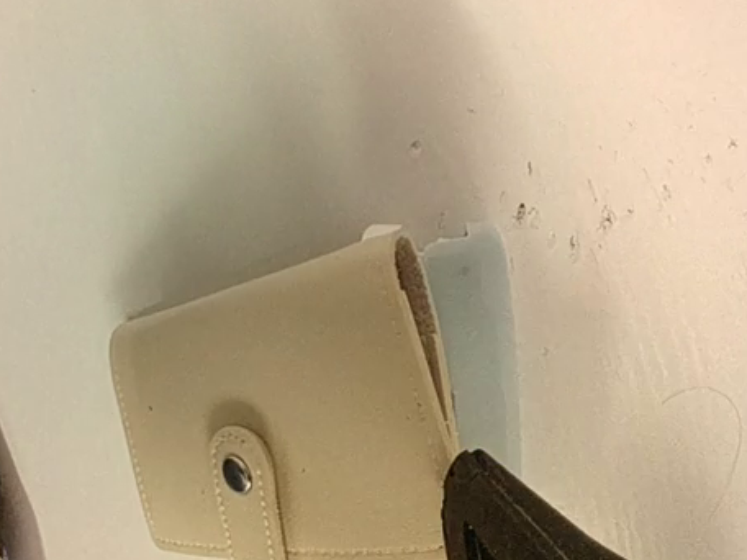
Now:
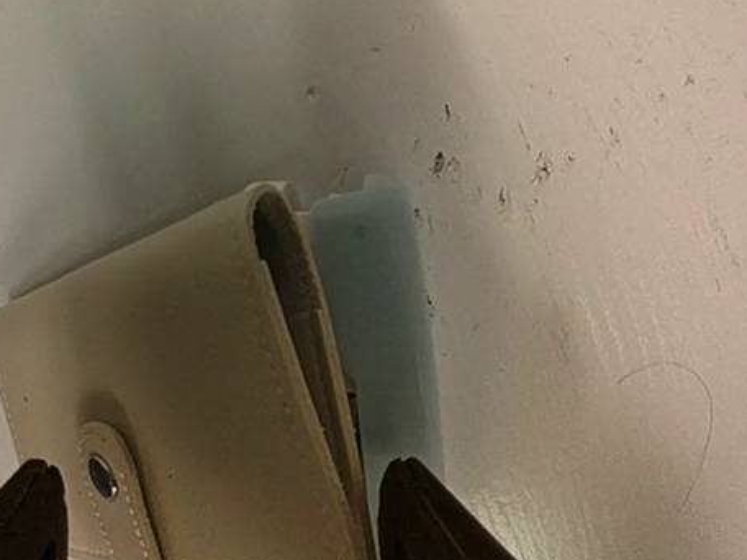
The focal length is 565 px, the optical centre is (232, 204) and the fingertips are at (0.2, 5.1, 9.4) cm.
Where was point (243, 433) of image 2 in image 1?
[378, 432]
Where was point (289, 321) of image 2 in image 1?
[422, 340]
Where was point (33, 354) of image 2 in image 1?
[159, 368]
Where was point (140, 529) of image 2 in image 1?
[268, 520]
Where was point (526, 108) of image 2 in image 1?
[595, 167]
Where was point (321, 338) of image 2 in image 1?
[436, 357]
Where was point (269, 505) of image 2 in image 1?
[396, 492]
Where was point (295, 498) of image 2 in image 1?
[420, 485]
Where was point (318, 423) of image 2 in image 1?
[443, 423]
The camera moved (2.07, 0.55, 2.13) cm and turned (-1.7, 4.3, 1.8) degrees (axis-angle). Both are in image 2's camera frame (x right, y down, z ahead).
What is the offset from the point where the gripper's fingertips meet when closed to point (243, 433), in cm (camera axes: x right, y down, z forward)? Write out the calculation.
Same point in image 1: (378, 432)
Lens distortion: too large to triangulate
Estimated depth ≈ 8.9 cm
Right of the camera ≈ 0.2 cm
Down from the camera ≈ 3.8 cm
From the fingertips = (right, down, depth) - fingertips = (0.2, 3.8, 8.9) - (0.2, 5.1, 9.4) = (0.0, -1.3, -0.5) cm
Between the fingers? maybe
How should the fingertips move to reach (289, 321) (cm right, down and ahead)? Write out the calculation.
Same point in image 1: (422, 340)
Lens distortion: too large to triangulate
Estimated depth ≈ 8.9 cm
Right of the camera = (x - centre x) * depth / focal length = (289 - 232) * 8.9 / 565 = 0.9 cm
Down from the camera = (y - centre y) * depth / focal length = (321 - 204) * 8.9 / 565 = 1.8 cm
From the fingertips = (right, down, depth) - fingertips = (0.9, 1.8, 8.9) - (0.2, 5.1, 9.4) = (0.7, -3.3, -0.5) cm
Between the fingers? no
